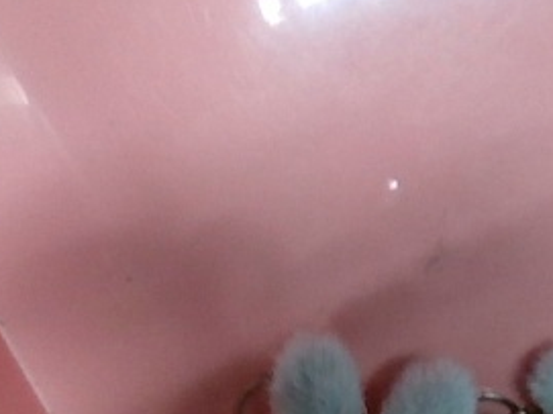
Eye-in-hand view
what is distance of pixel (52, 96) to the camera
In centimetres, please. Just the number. 19.9
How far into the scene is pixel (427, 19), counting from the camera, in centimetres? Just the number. 18.9
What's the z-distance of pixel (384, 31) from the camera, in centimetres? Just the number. 19.0
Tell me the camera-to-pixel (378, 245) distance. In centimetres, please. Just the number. 19.9
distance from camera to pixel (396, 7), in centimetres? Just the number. 18.9
